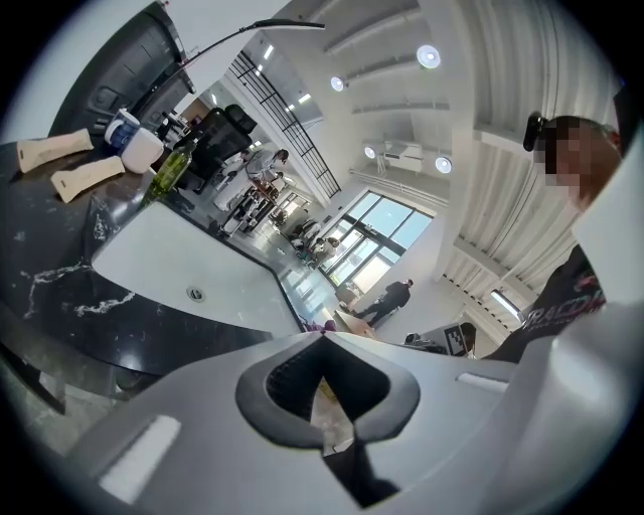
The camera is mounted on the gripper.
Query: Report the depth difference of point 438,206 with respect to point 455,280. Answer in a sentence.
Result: In this image, point 438,206 is behind point 455,280 by roughly 0.78 metres.
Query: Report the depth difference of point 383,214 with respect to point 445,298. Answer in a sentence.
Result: In this image, point 383,214 is behind point 445,298 by roughly 2.11 metres.
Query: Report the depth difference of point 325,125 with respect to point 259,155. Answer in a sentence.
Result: In this image, point 325,125 is behind point 259,155 by roughly 2.11 metres.
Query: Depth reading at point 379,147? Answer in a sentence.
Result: The distance from the camera to point 379,147 is 4.73 metres.
